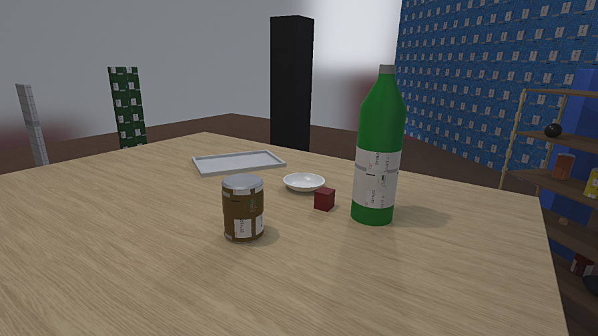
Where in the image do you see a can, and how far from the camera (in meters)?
(243, 207), 0.539 meters

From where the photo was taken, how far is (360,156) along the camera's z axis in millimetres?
616

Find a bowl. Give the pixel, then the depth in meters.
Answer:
(304, 181), 0.850 meters

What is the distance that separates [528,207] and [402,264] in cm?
43.8

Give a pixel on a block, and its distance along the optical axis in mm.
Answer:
[324, 199], 687 mm

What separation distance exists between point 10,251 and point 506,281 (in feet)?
2.635

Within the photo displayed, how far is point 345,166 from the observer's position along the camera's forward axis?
100.3cm

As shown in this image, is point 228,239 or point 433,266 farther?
point 228,239

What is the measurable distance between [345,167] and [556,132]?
111.1cm

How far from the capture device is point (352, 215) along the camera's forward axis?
0.670 m

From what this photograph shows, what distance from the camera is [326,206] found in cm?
69.0

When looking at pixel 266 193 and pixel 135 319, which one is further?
pixel 266 193

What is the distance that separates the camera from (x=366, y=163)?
0.608m

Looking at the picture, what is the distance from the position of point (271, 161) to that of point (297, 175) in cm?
19.1

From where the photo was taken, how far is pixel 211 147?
3.866ft

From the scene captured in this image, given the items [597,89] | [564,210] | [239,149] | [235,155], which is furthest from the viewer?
[564,210]

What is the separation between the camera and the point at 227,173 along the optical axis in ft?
2.959

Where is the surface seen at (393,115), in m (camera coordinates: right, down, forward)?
(0.170, -0.094, 0.568)

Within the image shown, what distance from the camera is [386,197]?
0.621 m

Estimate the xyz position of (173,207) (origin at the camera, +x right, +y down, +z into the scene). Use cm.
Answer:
(-27.5, 8.7, 69.4)

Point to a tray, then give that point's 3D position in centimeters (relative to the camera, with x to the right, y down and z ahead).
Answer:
(236, 163), at (-19.7, -1.6, 99.5)
